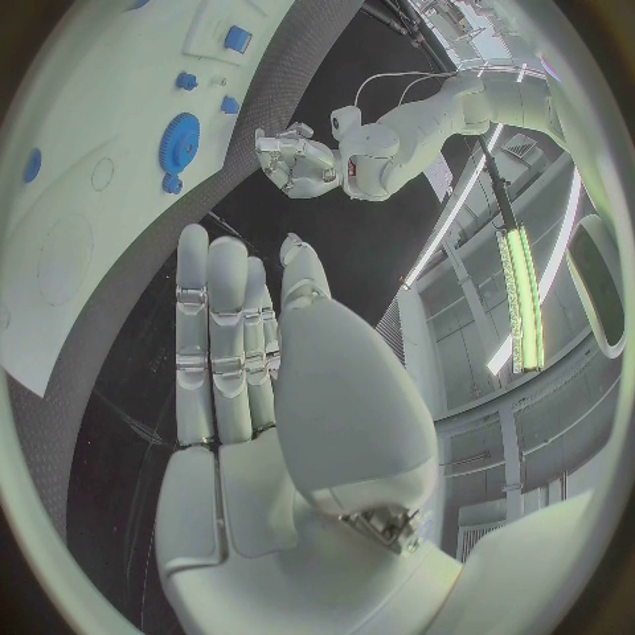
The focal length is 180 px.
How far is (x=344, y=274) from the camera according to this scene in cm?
112.6

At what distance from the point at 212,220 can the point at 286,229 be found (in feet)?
1.355

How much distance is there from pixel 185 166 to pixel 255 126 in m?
0.258

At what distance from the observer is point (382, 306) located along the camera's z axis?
4.137ft

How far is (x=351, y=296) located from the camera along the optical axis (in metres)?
1.200

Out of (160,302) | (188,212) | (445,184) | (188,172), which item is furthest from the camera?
(445,184)

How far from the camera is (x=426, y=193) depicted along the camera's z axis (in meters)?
0.917

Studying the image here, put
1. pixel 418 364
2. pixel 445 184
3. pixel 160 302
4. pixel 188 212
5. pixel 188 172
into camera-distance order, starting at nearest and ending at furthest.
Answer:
1. pixel 188 172
2. pixel 188 212
3. pixel 160 302
4. pixel 445 184
5. pixel 418 364

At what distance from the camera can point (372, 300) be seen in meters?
1.231

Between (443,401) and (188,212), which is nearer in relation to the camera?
(188,212)

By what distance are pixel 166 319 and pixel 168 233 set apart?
545mm

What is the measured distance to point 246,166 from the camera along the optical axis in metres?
0.415

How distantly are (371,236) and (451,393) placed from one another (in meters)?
2.466

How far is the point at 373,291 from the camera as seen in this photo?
1199 millimetres

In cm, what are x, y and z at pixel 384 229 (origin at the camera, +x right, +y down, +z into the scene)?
(45.8, -44.2, 101.5)

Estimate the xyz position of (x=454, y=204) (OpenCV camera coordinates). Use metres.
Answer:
(1.920, -1.216, 1.753)

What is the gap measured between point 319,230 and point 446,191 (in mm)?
939

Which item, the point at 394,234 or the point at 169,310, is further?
the point at 394,234

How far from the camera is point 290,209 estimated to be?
94.0 centimetres

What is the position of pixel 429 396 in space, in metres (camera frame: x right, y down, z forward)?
(1.543, 0.827, 1.949)

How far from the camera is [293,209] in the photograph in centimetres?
94.2

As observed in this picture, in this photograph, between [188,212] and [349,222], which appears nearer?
[188,212]

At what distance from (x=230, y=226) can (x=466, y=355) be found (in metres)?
3.127
